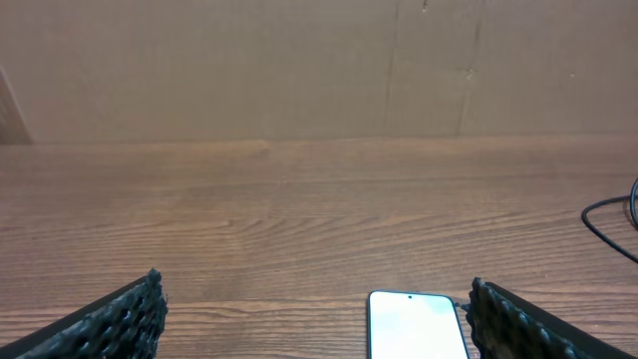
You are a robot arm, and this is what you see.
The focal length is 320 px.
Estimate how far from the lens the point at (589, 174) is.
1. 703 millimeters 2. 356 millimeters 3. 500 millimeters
3
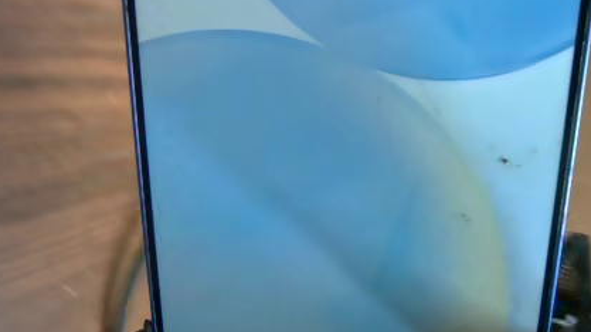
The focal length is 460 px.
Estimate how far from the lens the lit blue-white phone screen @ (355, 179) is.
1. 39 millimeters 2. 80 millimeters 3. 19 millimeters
2
